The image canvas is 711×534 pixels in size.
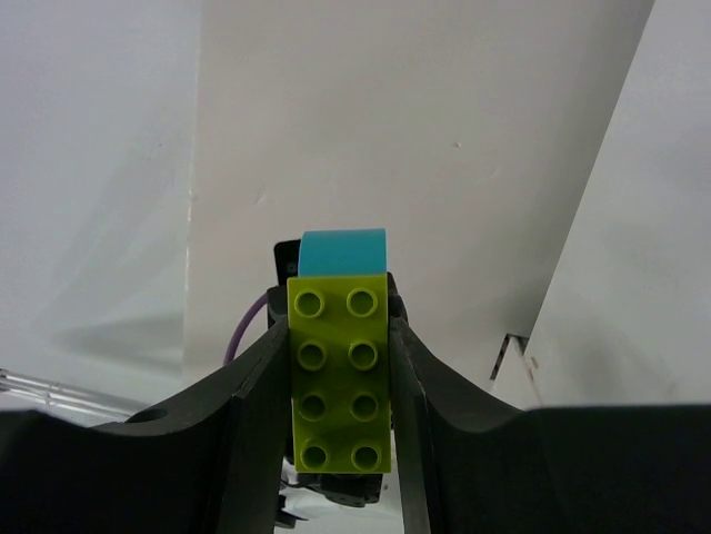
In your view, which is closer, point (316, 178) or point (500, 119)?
point (500, 119)

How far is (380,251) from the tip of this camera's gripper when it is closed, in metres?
0.03

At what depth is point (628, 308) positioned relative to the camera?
0.41 metres

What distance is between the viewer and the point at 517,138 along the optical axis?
2.009ft

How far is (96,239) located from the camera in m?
0.78

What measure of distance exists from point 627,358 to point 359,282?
0.36m

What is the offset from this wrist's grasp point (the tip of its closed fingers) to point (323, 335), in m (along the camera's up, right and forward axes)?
(-0.001, -0.005, -0.014)

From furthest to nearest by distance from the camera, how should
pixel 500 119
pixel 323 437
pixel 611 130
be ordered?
pixel 500 119 > pixel 611 130 > pixel 323 437

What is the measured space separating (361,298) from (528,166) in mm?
569

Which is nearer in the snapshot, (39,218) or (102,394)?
(39,218)

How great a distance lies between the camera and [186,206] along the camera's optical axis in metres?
0.73

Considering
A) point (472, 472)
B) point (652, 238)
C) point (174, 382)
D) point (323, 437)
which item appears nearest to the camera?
point (472, 472)

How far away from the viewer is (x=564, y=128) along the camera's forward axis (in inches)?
23.67

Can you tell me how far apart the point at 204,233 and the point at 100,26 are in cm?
33.5

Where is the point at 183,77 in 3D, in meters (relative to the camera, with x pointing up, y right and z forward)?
(0.289, -0.261, 0.654)

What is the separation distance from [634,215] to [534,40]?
0.935 ft

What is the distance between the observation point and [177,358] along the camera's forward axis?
853 millimetres

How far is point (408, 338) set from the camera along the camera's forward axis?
0.12m

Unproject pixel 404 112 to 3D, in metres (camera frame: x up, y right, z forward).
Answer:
(0.220, 0.066, 0.614)

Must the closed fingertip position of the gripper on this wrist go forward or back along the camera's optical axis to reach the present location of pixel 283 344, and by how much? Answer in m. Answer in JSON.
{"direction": "back", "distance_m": 0.030}

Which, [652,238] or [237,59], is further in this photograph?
[237,59]

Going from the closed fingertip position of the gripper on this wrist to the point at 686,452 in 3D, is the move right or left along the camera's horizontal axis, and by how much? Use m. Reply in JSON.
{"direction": "right", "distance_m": 0.029}

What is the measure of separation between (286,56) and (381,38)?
132 millimetres

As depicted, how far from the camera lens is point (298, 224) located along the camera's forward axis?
2.249ft

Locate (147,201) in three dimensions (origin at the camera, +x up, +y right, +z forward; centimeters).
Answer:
(11.5, -35.6, 73.9)

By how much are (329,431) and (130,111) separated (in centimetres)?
71.6

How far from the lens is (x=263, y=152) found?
65.0cm
